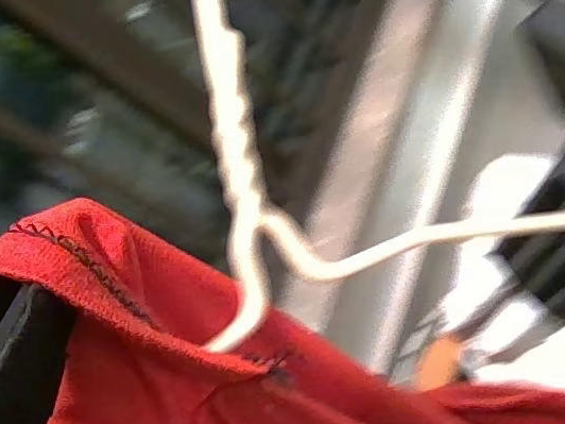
the spot at (393, 57) distance from viewpoint: 1.18 meters
depth of the spot at (422, 288): 1.23 meters
the spot at (459, 192) compared to the spot at (266, 60), nearer: The spot at (266, 60)
the spot at (332, 39) distance to camera: 1.20 meters
the spot at (266, 60) distance from the spot at (491, 143): 0.49 meters
dist the spot at (332, 39) to the spot at (422, 288): 0.46 meters
